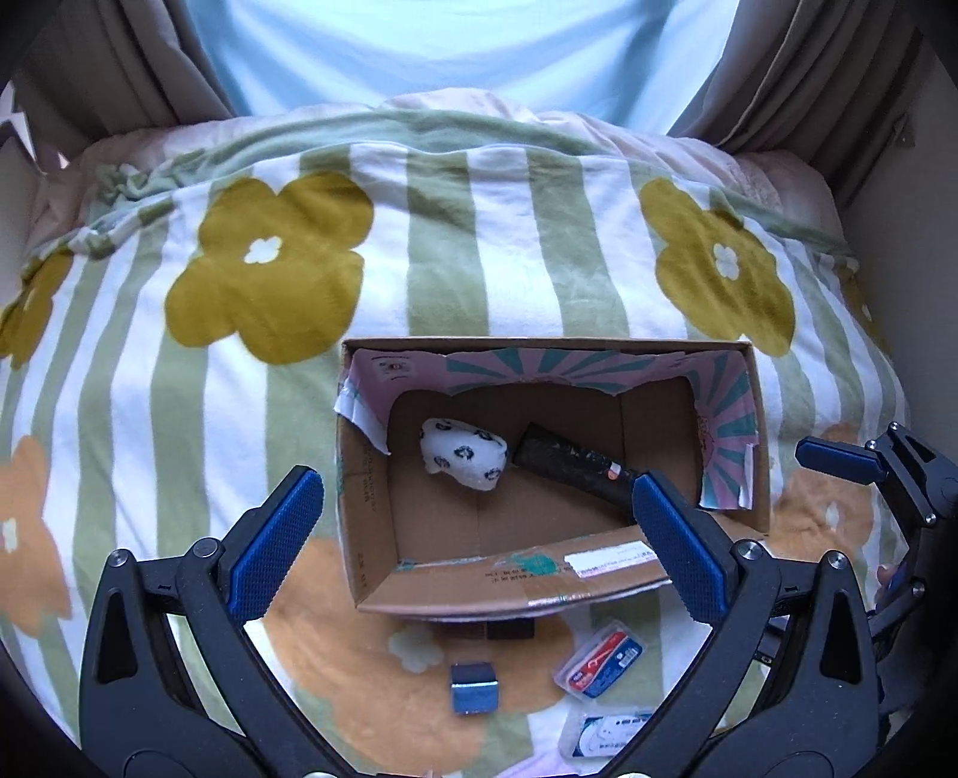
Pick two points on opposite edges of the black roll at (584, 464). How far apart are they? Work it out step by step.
Actual size ≈ 3.7 cm
Opposite edges: (573, 488), (592, 450)
Apparent size = √((592 − 573)² + (488 − 450)²) = 42 px
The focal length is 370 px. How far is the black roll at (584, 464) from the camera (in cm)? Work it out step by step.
Depth = focal length × actual size ÷ apparent size = 370 × 3.7 ÷ 42 = 32.6 cm
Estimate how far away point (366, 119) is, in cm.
40.9
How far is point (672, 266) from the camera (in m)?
0.385
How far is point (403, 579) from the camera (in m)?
0.247
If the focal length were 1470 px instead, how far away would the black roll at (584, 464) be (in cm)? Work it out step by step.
Depth = focal length × actual size ÷ apparent size = 1470 × 3.7 ÷ 42 = 129.5 cm
